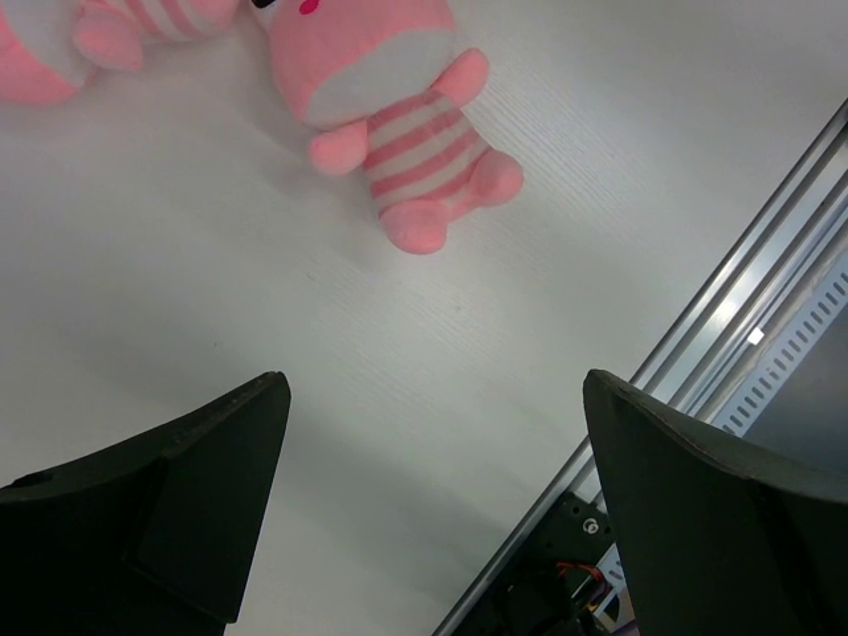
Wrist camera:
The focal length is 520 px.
jaw tip to the plush seen at [369, 73] distance (meters) = 0.219
